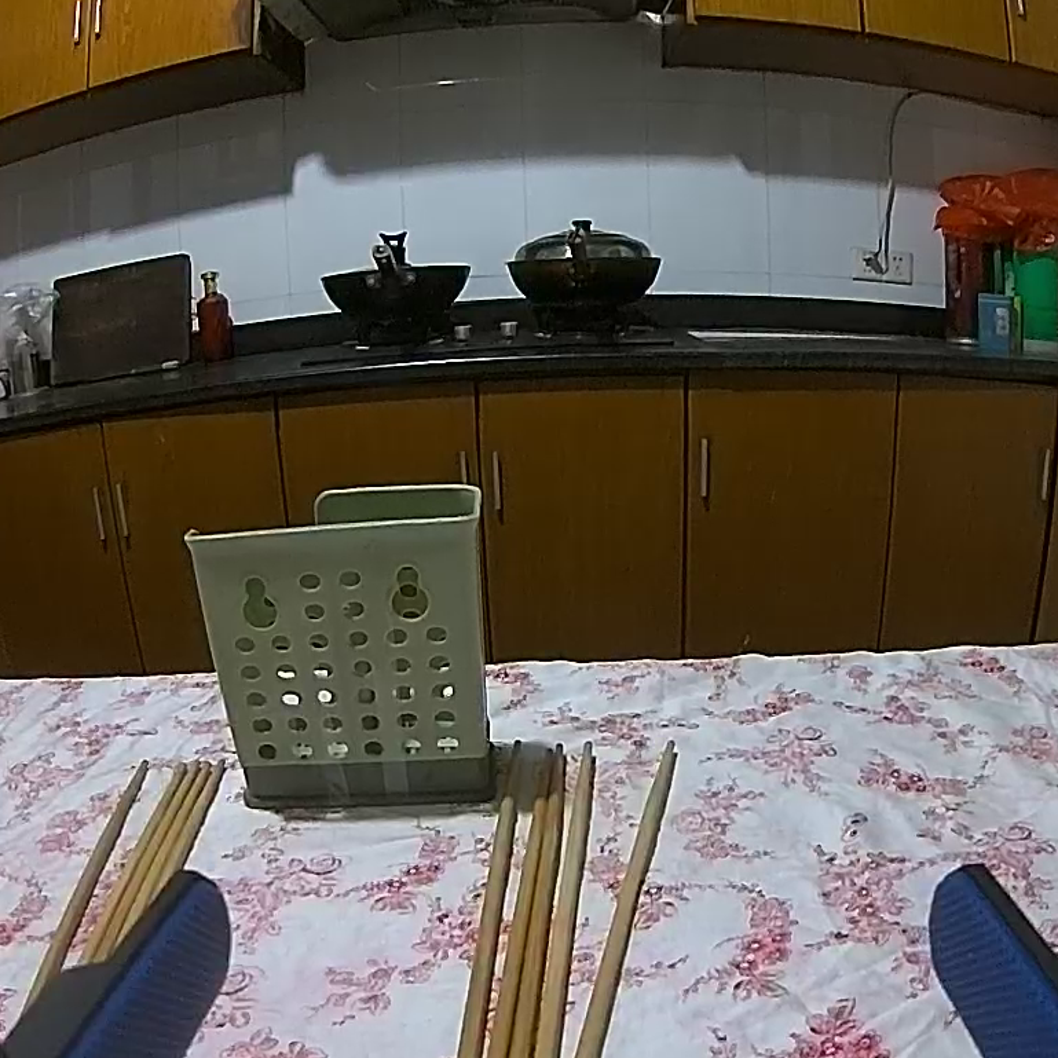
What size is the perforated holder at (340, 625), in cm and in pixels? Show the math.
True size ≈ 15.8 cm
Opposite edges: (332, 491), (346, 806)
Size in pixels = √((346 − 332)² + (806 − 491)²) = 315 px
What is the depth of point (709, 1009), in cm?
28.1
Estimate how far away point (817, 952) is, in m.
0.304
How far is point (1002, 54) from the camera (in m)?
1.393
